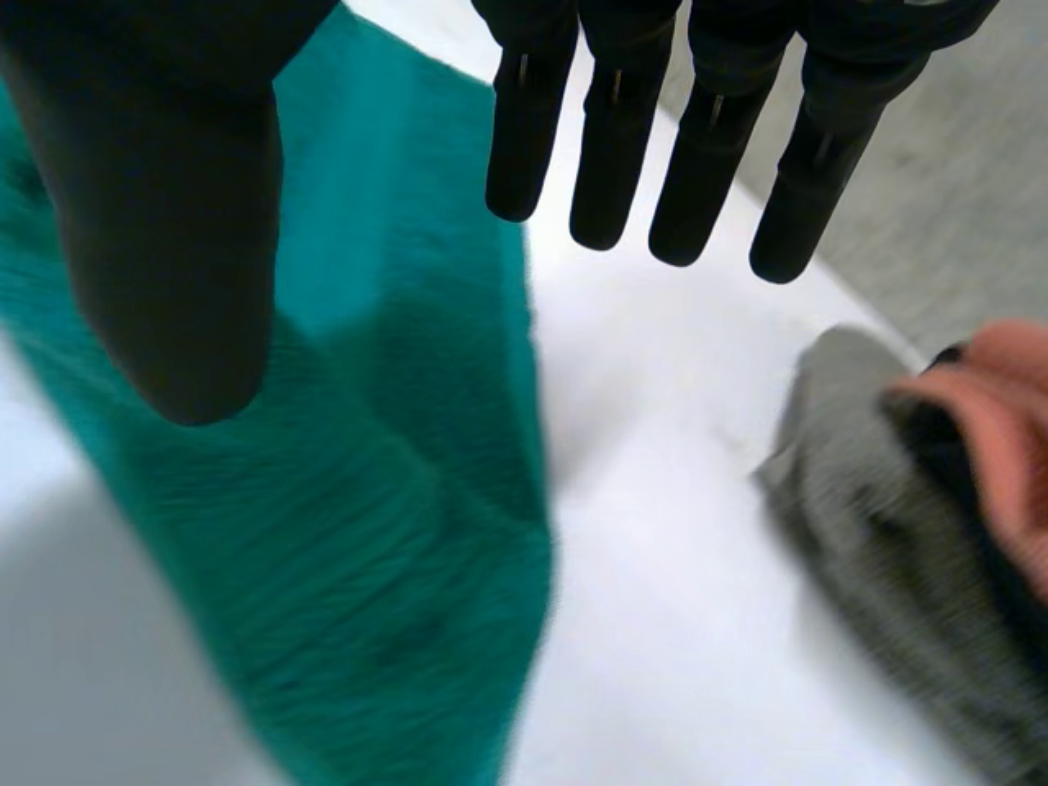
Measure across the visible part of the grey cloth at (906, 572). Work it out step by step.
True span ≈ 5.8 cm
Edges: (835, 605), (970, 543)
Apparent span = √((970 - 835)² + (605 - 543)²) = 149 px
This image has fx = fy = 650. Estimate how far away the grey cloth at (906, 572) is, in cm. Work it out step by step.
Distance = focal length · true span / apparent span = 650 · 5.8 / 149 = 25.3 cm
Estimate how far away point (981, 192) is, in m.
0.538
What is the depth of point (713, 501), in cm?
27.2
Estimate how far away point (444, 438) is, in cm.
21.1
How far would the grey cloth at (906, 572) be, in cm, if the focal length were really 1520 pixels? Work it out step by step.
Distance = focal length · true span / apparent span = 1520 · 5.8 / 149 = 59.2 cm
